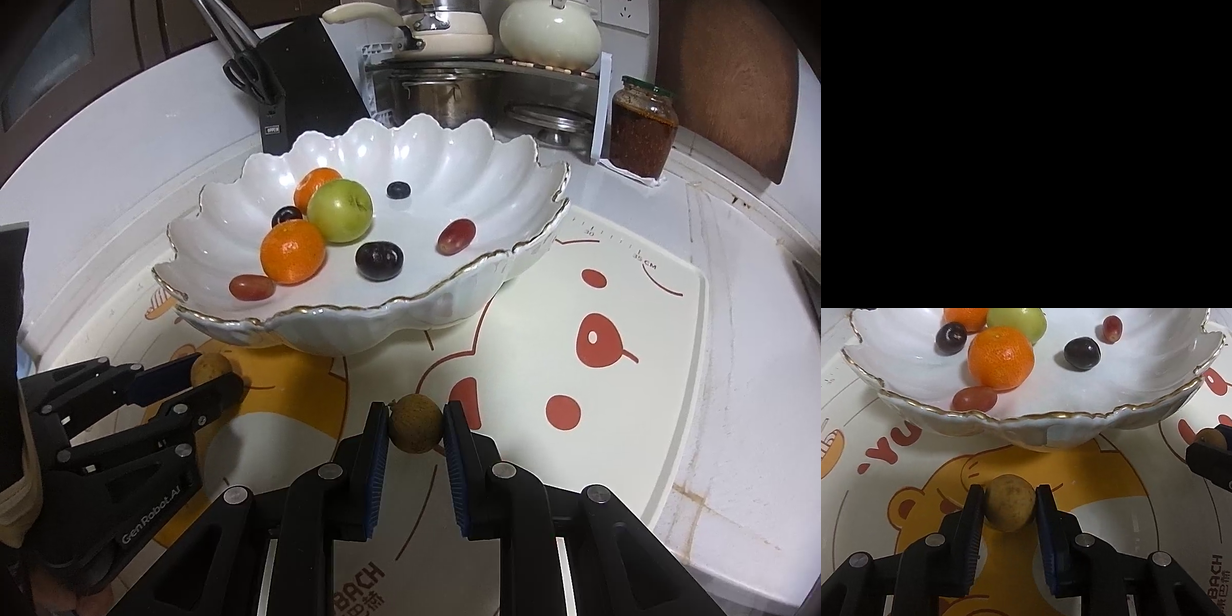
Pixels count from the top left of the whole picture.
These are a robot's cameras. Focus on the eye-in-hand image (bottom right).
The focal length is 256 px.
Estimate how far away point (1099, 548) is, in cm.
7.1
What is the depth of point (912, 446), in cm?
16.7
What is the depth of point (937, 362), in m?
0.20
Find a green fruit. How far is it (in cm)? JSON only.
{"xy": [1017, 315], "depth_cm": 17.9}
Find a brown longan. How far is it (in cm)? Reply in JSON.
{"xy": [1009, 503], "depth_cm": 10.5}
